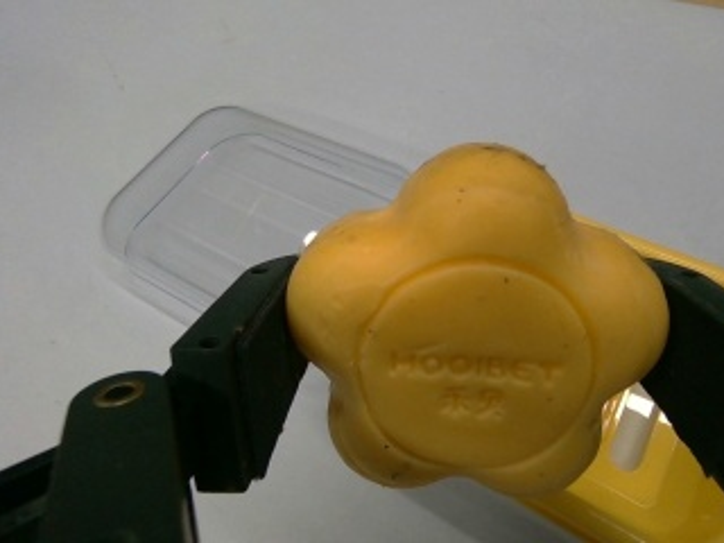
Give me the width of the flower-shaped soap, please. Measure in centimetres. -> 5.2 cm
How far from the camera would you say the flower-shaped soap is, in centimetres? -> 6.6 cm
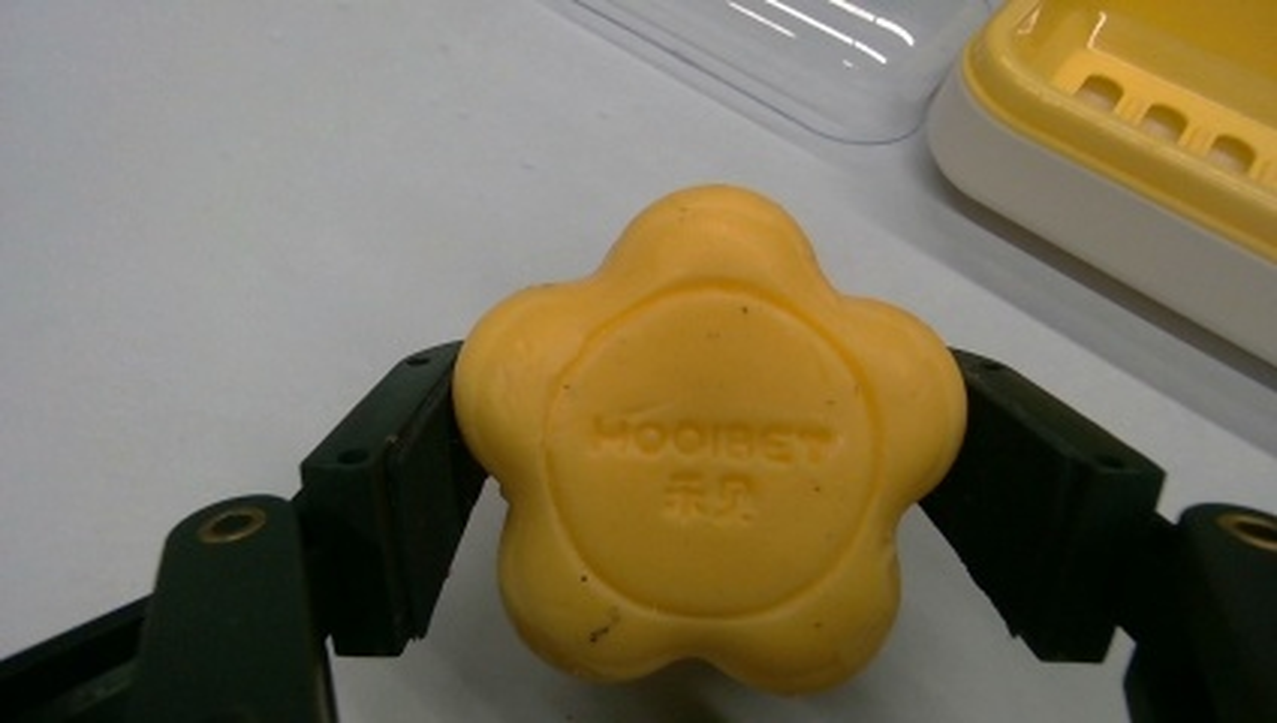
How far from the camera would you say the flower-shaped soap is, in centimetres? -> 6.6 cm
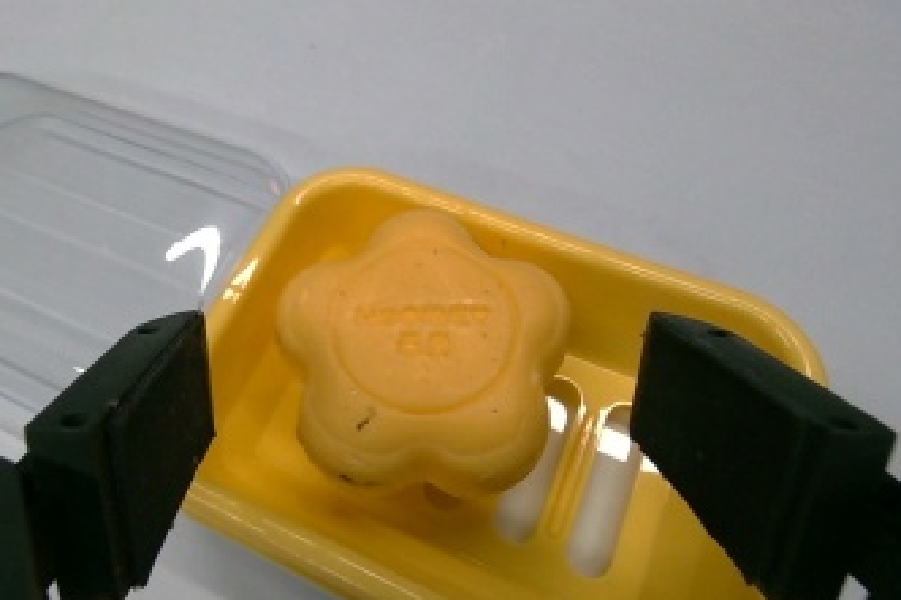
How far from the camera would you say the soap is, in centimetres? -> 12.0 cm
